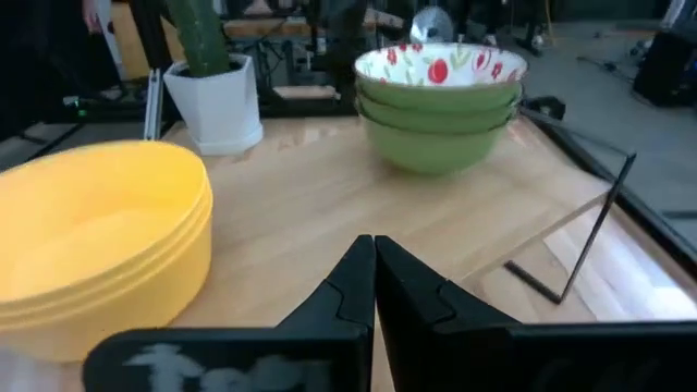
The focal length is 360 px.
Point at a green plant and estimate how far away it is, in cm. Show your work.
Location: (194, 16)
Opposite edges: (181, 41), (220, 28)
Size in the image = √((220 − 181)² + (41 − 28)²) = 41 px
Physical size ≈ 6.2 cm
Distance from the camera = focal length × physical size / size in the image = 360 × 6.2 / 41 = 54.4 cm
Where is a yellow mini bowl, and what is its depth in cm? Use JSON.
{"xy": [98, 200], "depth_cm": 21.2}
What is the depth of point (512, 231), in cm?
22.8
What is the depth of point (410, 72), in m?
0.296
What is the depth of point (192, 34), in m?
0.528
